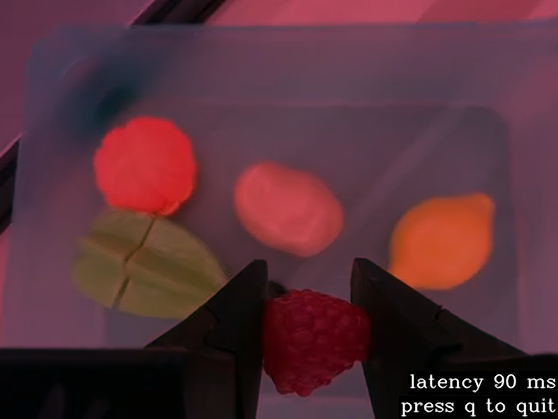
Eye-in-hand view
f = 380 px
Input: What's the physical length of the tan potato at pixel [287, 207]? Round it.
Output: 5 cm
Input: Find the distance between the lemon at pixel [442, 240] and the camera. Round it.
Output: 16 cm
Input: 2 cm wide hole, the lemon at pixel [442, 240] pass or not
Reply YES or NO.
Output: NO
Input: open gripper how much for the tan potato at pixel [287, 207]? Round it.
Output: 4 cm
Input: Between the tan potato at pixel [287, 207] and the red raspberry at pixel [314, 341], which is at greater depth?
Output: the tan potato
